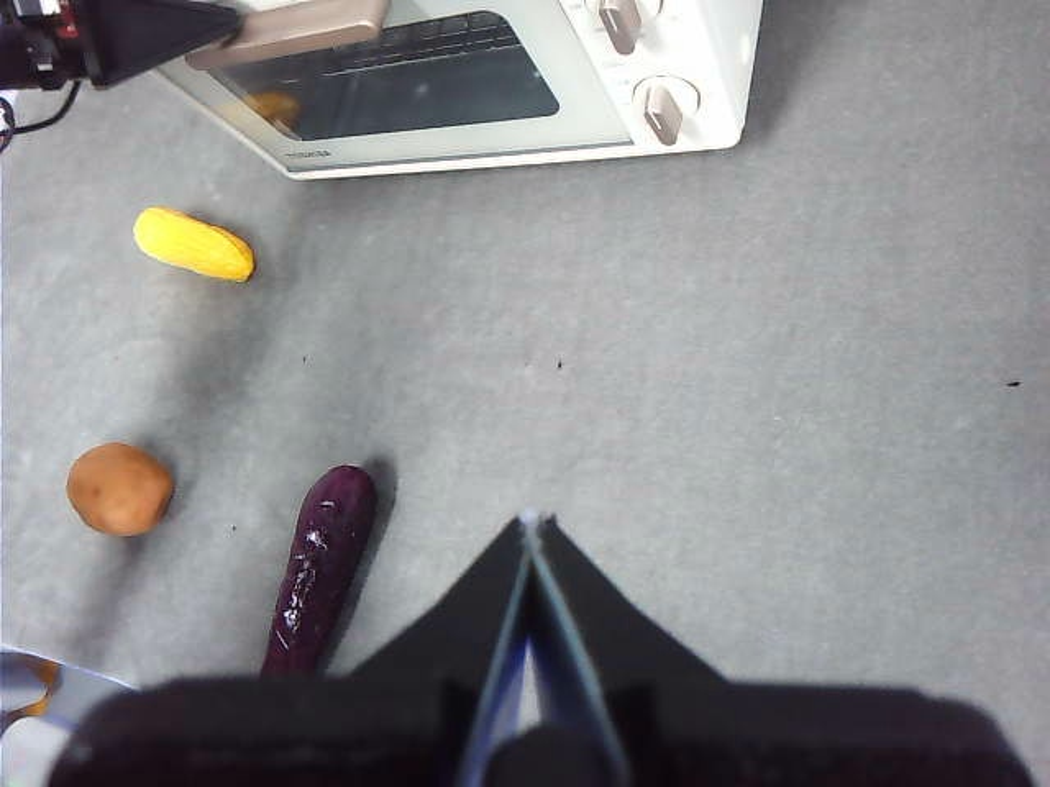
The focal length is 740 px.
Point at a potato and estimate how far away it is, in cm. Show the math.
Location: (118, 489)
Endpoints: (69, 472), (168, 506)
Apparent span = sqrt((168 - 69)**2 + (506 - 472)**2) = 105 px
Actual span ~ 7.5 cm
Depth = focal length * actual span / apparent span = 740 * 7.5 / 105 = 52.9 cm
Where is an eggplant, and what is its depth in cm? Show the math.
Location: (315, 564)
Endpoints: (287, 563), (353, 581)
Apparent span = sqrt((353 - 287)**2 + (581 - 563)**2) = 68 px
Actual span ~ 4.4 cm
Depth = focal length * actual span / apparent span = 740 * 4.4 / 68 = 47.9 cm
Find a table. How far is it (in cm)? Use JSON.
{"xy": [788, 361], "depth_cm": 42.0}
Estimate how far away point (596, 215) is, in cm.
50.1
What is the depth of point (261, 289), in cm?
61.1
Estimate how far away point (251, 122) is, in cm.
53.2
